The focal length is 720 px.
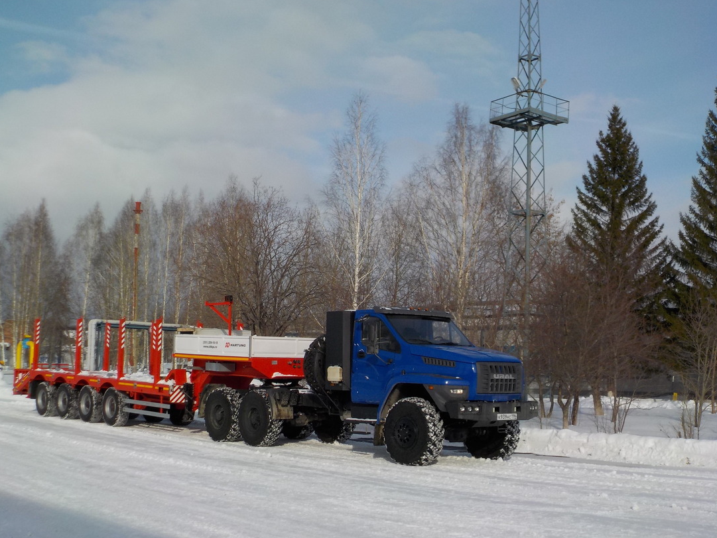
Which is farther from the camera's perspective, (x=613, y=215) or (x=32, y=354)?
(x=613, y=215)

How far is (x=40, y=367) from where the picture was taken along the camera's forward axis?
2059cm

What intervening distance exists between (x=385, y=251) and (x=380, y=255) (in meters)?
1.09

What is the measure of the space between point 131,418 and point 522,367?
1069cm

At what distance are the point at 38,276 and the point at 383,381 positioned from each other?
46.4m

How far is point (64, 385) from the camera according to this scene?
62.0ft

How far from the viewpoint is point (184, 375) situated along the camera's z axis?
1611 centimetres

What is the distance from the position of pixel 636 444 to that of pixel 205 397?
8607 mm

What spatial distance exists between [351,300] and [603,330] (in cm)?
1033

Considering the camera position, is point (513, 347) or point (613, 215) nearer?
point (513, 347)

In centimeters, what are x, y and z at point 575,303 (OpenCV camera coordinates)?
(593, 94, 1960)

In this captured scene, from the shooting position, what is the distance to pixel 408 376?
11.9 m

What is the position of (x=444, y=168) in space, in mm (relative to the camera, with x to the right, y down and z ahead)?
(3687, -4311, 30627)

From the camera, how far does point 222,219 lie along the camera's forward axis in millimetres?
30169

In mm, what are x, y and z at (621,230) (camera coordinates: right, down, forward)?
(12251, -1794, 33412)

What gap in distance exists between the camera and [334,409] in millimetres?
13601

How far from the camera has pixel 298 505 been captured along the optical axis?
26.4 feet

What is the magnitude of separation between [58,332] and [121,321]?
144 ft

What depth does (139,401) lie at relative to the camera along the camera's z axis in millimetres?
16842

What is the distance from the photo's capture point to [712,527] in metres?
7.21

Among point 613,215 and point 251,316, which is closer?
point 251,316

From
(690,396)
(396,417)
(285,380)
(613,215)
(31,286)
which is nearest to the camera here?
(396,417)

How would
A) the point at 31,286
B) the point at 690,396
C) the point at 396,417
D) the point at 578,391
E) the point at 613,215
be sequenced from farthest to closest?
1. the point at 31,286
2. the point at 613,215
3. the point at 690,396
4. the point at 578,391
5. the point at 396,417
